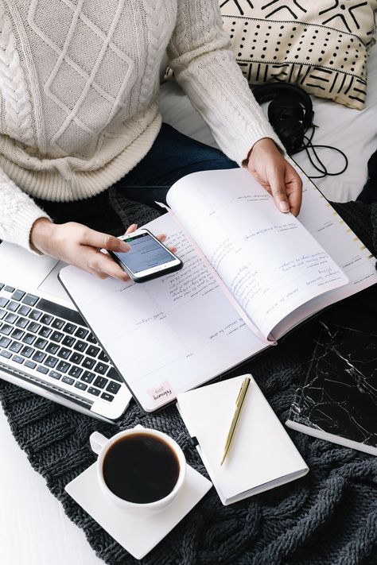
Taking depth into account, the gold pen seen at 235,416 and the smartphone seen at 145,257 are 28.2 centimeters apart.
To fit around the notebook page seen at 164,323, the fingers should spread 23.0 centimeters.
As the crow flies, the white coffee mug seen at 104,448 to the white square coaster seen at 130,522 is 10.7 centimeters.
